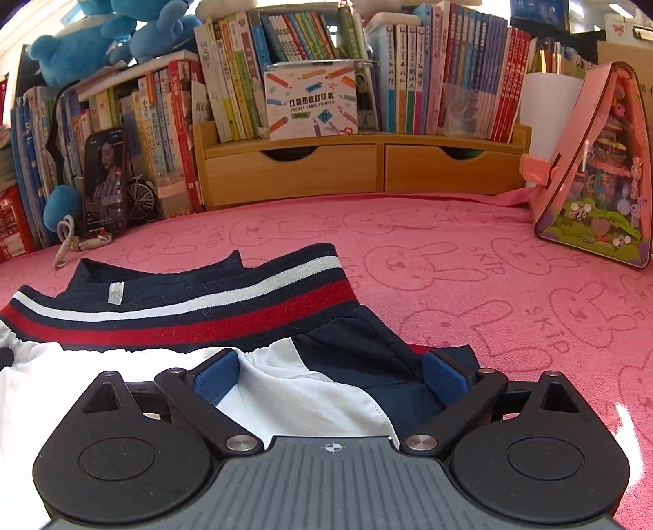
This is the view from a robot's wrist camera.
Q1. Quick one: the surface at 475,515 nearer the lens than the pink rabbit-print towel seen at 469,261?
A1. yes

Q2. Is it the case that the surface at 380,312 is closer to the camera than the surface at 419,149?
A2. yes

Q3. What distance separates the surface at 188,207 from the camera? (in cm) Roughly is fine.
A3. ~40 cm

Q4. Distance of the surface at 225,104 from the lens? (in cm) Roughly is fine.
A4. ~38 cm

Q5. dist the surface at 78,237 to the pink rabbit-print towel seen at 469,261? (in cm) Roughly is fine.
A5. ~52 cm

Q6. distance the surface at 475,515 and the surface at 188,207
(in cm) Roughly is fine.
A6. ~45 cm

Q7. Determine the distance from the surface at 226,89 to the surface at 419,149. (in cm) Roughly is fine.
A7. ~30 cm

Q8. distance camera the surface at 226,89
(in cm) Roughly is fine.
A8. ~37 cm

